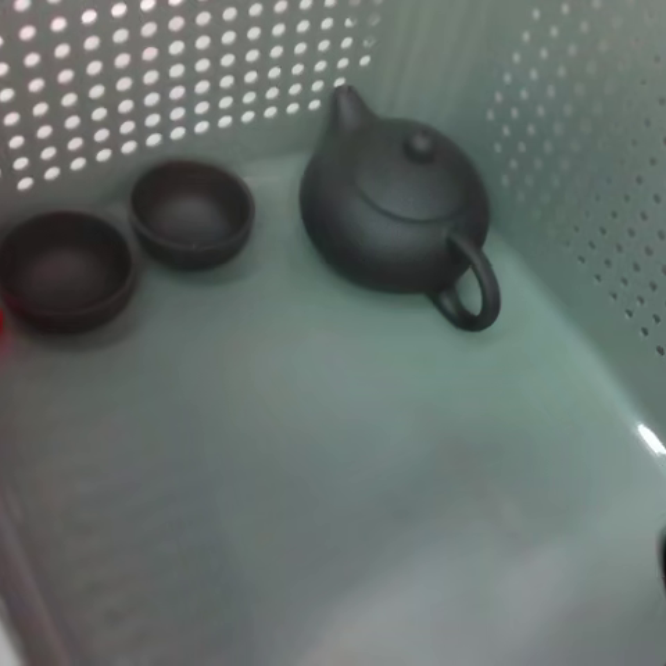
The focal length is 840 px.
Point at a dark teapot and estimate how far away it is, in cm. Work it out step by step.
Pixel: (394, 210)
Opposite edges: (307, 166), (483, 241)
Apparent span = √((483 − 307)² + (241 − 166)²) = 191 px
Physical span ≈ 7.9 cm
Distance from the camera = focal length × physical span ÷ apparent span = 840 × 7.9 ÷ 191 = 34.7 cm
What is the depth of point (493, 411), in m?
0.35
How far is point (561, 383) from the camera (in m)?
0.36
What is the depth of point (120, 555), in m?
0.28
